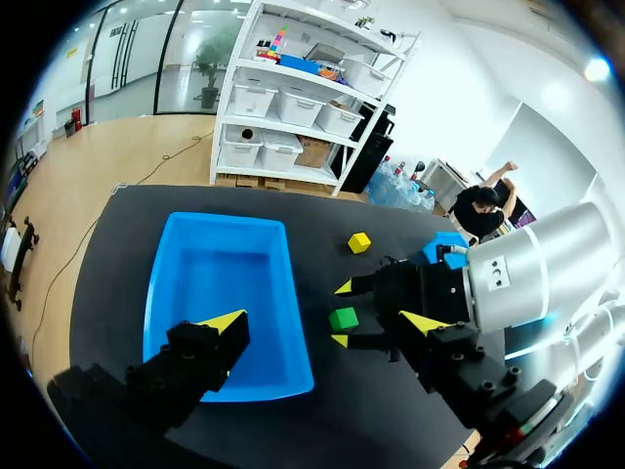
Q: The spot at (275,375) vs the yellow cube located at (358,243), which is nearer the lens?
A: spot at (275,375)
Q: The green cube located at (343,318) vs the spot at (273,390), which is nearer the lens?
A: spot at (273,390)
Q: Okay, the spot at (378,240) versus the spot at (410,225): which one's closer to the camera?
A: spot at (378,240)
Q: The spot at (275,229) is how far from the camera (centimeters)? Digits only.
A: 29.5
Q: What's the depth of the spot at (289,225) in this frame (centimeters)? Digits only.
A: 39.9
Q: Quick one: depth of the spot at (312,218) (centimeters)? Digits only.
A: 44.0
